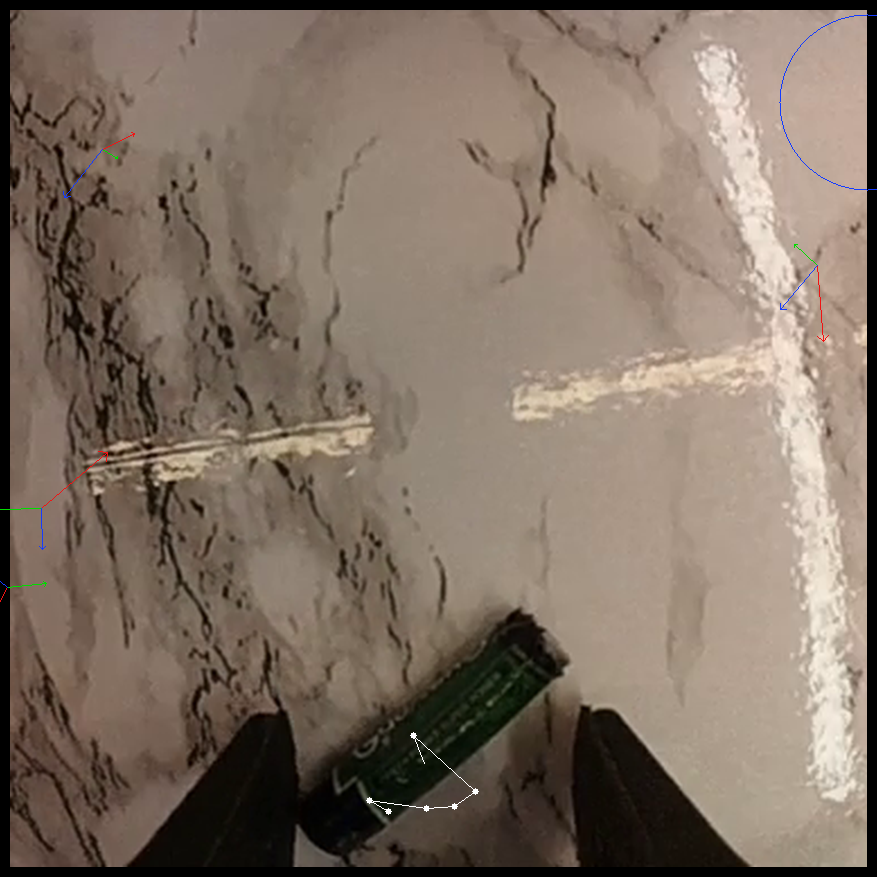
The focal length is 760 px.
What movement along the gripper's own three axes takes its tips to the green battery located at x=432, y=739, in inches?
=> 0.0 in to the left, 0.3 in up and 0.2 in back in the gripper frame.
